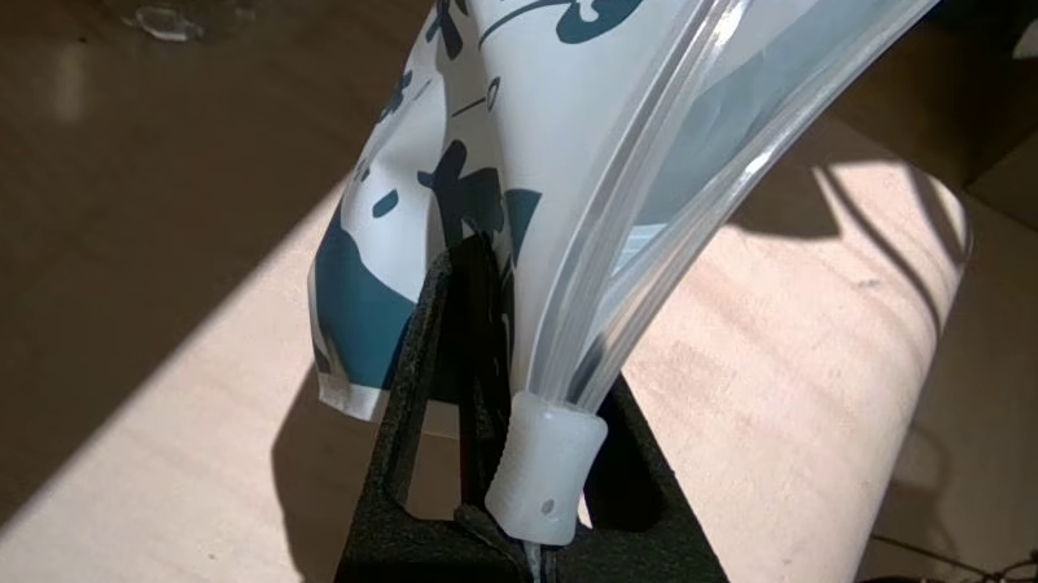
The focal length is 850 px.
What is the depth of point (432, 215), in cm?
13.5
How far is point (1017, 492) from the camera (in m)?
1.209
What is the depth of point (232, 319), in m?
0.250
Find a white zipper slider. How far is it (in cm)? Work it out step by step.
Location: (543, 465)
Endpoints: (520, 540), (562, 406)
Size in pixels = sqrt((562 - 520)^2 + (540 - 406)^2) = 140 px
Physical size ≈ 1.4 cm
Distance from the camera = focal length * physical size / size in pixels = 850 * 1.4 / 140 = 8.5 cm
